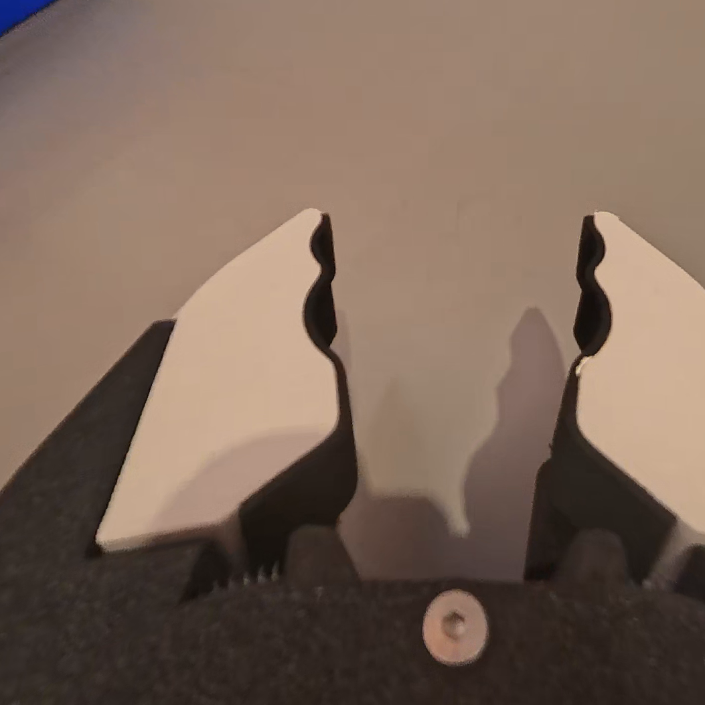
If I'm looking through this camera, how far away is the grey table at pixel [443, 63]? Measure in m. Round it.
Approx. 0.24 metres.
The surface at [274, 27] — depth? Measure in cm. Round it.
Approx. 28 centimetres.
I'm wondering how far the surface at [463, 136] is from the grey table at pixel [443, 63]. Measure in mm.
Approx. 48 millimetres.
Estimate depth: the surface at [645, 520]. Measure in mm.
Approx. 63 millimetres.
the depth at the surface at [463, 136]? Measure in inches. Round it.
Approx. 9 inches.
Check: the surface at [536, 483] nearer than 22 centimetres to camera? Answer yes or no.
Yes.
